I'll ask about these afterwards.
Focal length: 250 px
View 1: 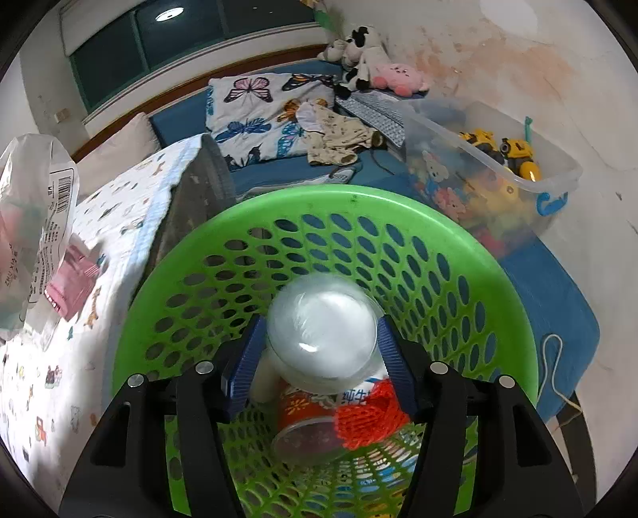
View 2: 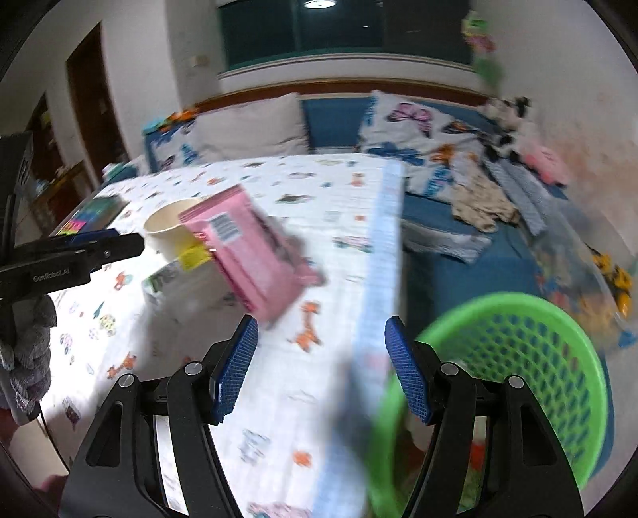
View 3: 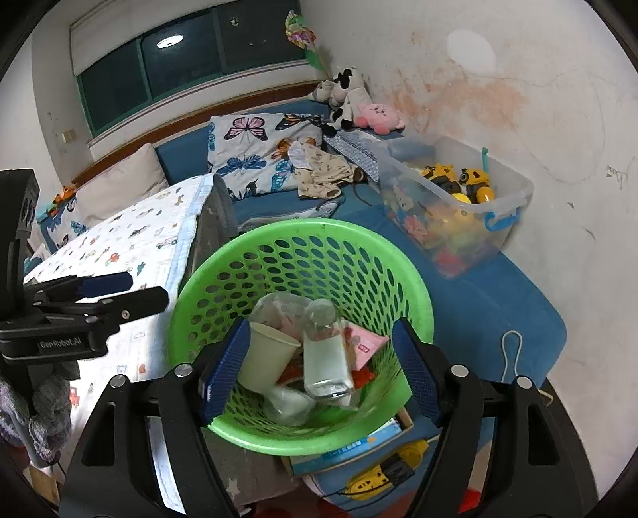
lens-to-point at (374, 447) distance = 0.30 meters.
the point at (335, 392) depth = 0.26 meters.
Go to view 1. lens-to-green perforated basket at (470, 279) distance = 0.14 meters.
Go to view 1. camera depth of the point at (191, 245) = 0.17 meters.
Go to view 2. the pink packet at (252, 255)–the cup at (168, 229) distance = 0.09 meters.
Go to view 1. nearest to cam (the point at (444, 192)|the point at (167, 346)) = The point at (167, 346).
